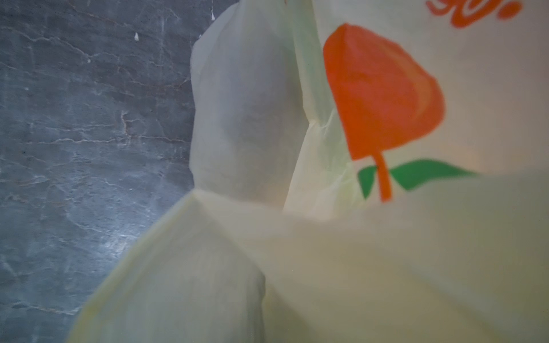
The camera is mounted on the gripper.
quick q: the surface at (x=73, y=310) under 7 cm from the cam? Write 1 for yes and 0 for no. 0
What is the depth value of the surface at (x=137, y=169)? Roughly 13.8 cm.
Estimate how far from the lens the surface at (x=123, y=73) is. Roughly 13.1 cm.
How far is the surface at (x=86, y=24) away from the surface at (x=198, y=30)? Roughly 6.9 cm.
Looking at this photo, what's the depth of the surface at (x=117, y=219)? Roughly 13.7 cm.
